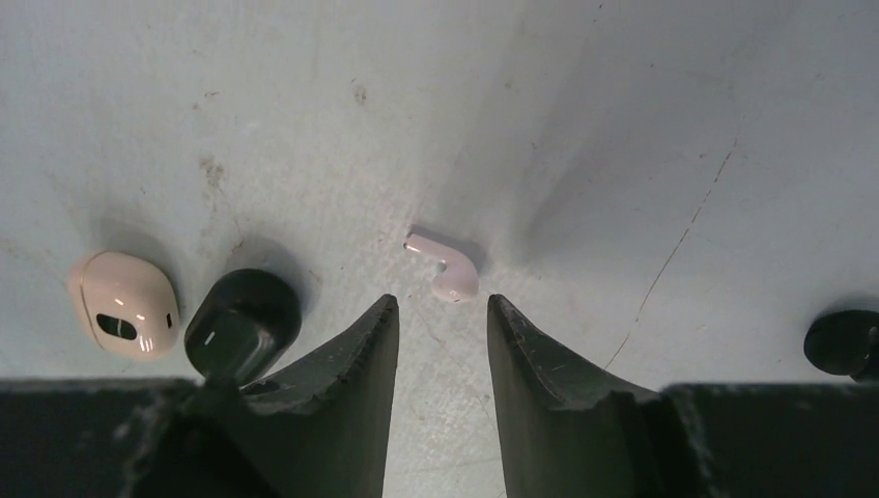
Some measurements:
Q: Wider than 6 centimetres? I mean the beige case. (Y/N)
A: N
